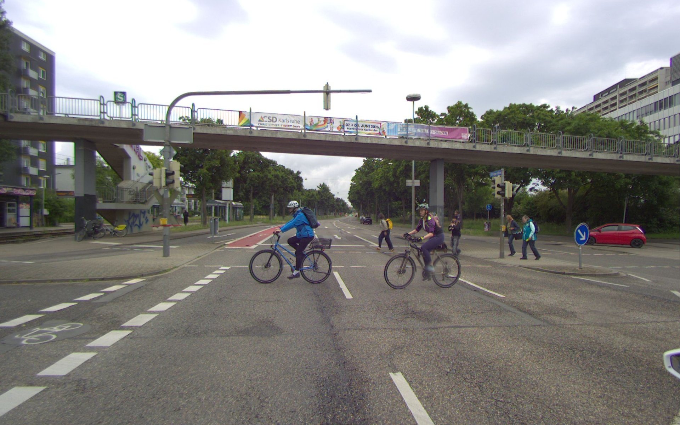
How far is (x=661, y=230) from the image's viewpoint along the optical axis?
104 feet

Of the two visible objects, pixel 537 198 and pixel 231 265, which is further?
pixel 537 198

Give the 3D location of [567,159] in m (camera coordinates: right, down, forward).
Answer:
(14.53, -3.45, 22.51)

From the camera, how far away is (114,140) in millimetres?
19322

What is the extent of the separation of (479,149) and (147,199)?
2152cm

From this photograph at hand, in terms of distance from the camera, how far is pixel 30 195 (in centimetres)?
2851

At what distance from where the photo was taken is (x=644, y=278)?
900cm

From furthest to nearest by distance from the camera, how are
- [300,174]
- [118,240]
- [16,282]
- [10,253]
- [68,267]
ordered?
1. [300,174]
2. [118,240]
3. [10,253]
4. [68,267]
5. [16,282]

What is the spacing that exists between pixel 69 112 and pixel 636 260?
25292 millimetres

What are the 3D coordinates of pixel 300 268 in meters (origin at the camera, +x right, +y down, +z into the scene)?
(-0.91, 1.11, 7.52)

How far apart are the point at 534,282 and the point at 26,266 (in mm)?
12035

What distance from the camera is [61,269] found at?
8.12 meters

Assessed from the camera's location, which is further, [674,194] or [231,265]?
[674,194]

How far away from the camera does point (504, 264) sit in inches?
432

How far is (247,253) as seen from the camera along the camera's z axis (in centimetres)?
1245

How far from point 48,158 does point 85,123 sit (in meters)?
56.9

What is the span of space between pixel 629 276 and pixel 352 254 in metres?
8.00

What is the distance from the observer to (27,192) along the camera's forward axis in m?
28.3

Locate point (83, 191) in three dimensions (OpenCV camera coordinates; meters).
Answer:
(-13.85, -1.20, 18.66)

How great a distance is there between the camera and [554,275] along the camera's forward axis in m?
9.03

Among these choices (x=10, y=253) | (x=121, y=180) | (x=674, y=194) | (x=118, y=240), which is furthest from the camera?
(x=674, y=194)

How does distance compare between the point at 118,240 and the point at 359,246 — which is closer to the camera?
the point at 359,246

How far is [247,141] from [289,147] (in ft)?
7.67
